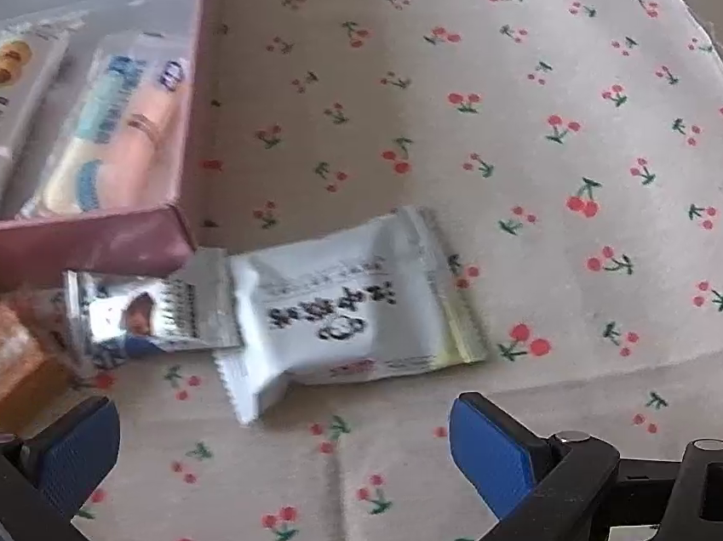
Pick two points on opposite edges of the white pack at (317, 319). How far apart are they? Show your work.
Physical size ≈ 7.6 cm
Edges: (240, 342), (454, 280)
Size in pixels = √((454 - 240)² + (342 - 280)²) = 223 px
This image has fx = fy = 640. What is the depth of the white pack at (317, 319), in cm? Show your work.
Distance = focal length · physical size / size in pixels = 640 · 7.6 / 223 = 21.8 cm
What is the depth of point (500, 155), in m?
0.242
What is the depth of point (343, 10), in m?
0.304
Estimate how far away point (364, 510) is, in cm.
18.1
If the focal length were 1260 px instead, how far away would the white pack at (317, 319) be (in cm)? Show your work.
Distance = focal length · physical size / size in pixels = 1260 · 7.6 / 223 = 42.9 cm
